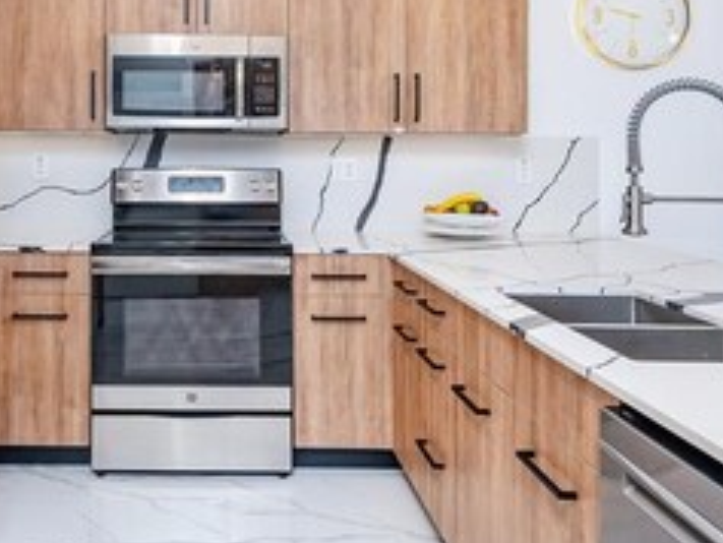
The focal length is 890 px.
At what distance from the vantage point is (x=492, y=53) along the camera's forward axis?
3518 mm

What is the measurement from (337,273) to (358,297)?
124 millimetres

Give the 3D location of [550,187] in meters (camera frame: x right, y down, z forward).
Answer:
(0.80, -0.38, 3.96)

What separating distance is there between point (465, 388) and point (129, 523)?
1.26m

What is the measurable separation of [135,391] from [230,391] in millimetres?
351

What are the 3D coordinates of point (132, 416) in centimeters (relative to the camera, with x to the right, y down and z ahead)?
(-86, 53, 331)

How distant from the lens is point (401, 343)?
11.0 feet

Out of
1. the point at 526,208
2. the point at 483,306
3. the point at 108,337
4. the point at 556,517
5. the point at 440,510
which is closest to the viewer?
the point at 556,517

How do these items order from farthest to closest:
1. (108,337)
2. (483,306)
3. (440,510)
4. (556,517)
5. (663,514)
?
(108,337)
(440,510)
(483,306)
(556,517)
(663,514)

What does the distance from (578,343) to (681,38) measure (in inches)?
111

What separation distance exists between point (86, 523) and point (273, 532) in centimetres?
60

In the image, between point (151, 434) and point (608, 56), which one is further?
point (608, 56)

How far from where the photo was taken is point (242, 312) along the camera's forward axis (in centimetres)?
331

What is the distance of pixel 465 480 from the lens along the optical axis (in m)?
2.45

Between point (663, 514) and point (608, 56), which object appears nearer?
point (663, 514)

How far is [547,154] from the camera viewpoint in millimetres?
3949

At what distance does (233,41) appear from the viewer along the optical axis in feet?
10.9

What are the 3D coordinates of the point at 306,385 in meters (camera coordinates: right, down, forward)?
(-0.22, 0.42, 3.44)

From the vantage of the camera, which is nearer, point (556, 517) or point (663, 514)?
point (663, 514)

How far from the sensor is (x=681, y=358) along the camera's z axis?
6.60ft

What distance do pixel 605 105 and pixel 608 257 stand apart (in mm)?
1159

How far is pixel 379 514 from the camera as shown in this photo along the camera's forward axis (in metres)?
3.10

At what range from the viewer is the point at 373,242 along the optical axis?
12.0 feet
